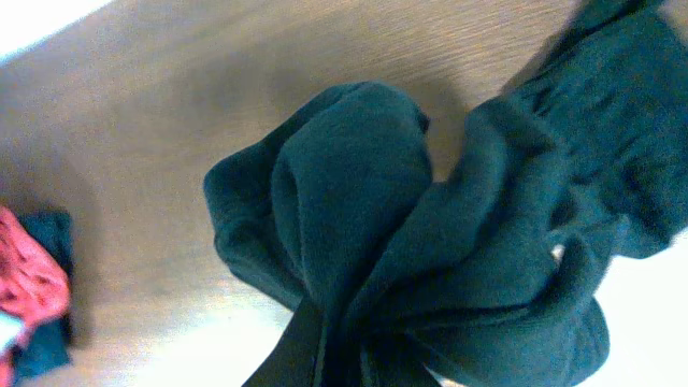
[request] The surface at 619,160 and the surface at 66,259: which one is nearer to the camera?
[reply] The surface at 619,160 is the nearer one.
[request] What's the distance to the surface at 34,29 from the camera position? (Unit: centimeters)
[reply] It's roughly 52.8 centimeters from the lens.
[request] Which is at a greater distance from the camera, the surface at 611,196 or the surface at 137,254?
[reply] I think the surface at 137,254.
